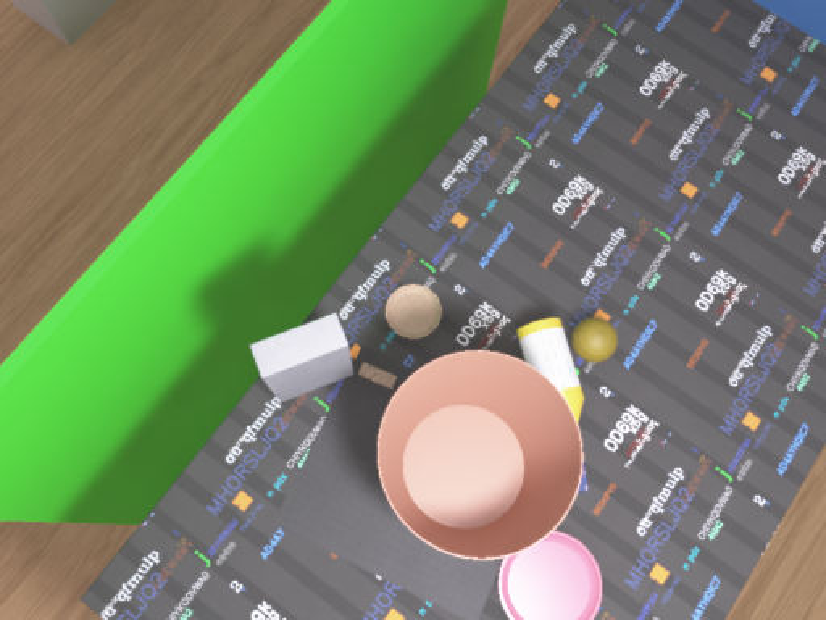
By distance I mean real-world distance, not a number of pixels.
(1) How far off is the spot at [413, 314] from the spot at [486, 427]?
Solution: about 200 millimetres
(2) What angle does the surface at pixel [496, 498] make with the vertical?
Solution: about 90 degrees
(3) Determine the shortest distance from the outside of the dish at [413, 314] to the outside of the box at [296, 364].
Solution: about 75 millimetres
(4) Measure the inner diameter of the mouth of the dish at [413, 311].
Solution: about 81 millimetres
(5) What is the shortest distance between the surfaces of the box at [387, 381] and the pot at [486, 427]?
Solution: about 58 millimetres
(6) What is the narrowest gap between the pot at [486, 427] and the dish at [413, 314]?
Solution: about 101 millimetres
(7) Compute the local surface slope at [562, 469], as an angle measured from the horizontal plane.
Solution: about 82 degrees
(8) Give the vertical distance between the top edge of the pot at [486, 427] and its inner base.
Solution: about 202 millimetres
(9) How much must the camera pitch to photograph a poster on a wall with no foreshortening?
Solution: about 74 degrees
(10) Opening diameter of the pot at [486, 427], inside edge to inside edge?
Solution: about 243 millimetres
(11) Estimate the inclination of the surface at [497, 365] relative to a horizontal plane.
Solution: about 85 degrees
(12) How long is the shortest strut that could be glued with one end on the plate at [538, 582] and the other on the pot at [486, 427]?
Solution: about 35 millimetres
